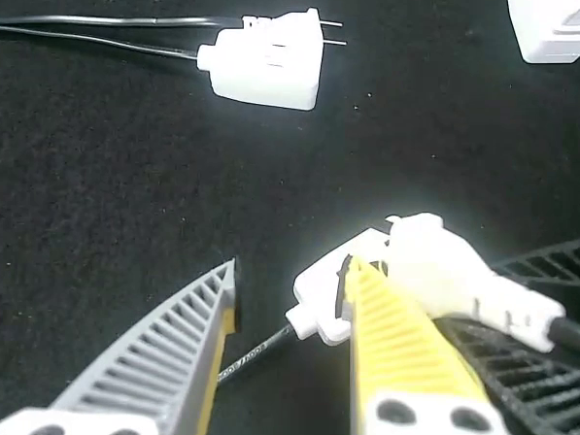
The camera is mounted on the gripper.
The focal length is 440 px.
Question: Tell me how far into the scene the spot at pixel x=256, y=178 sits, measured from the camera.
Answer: Around 190 mm

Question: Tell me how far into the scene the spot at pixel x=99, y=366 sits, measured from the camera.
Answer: Around 80 mm

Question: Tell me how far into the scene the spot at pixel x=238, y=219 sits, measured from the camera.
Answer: Around 182 mm

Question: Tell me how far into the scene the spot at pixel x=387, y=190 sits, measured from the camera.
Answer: Around 191 mm

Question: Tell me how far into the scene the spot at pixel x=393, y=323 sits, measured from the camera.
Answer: Around 92 mm

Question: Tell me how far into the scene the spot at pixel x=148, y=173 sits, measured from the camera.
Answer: Around 188 mm

